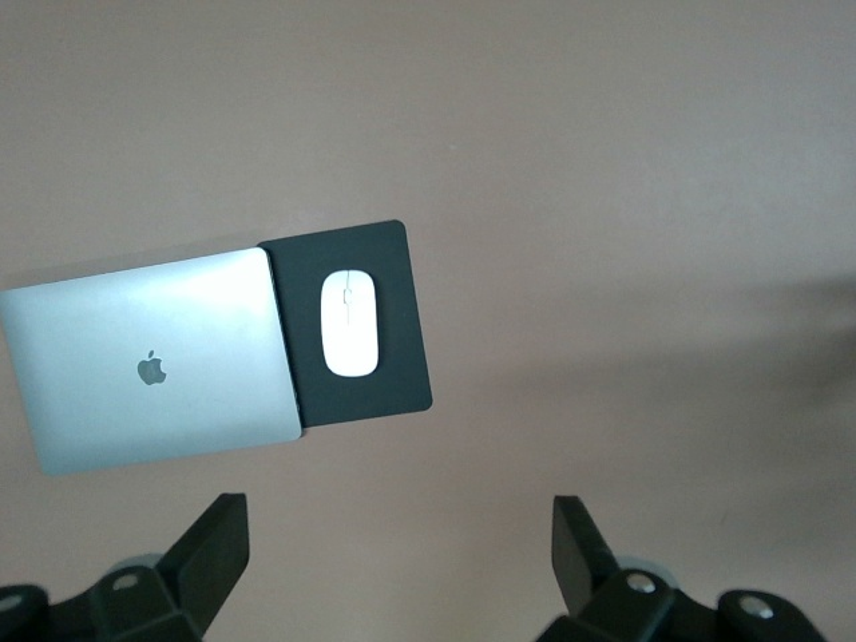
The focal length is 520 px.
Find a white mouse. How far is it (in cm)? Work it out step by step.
Location: (349, 308)
Opposite edges: (349, 270), (349, 376)
Size in the image = 376 - 270 = 106 px
Actual size ≈ 11.2 cm
Depth = focal length × actual size / size in the image = 520 × 11.2 / 106 = 54.9 cm
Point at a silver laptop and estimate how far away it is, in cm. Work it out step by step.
Location: (158, 361)
Opposite edges: (19, 387), (284, 342)
Size in the image = √((284 - 19)² + (387 - 342)²) = 269 px
Actual size ≈ 30.1 cm
Depth = focal length × actual size / size in the image = 520 × 30.1 / 269 = 58.2 cm
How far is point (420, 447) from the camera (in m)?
0.576
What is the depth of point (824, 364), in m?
0.557
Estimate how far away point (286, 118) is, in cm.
53.8
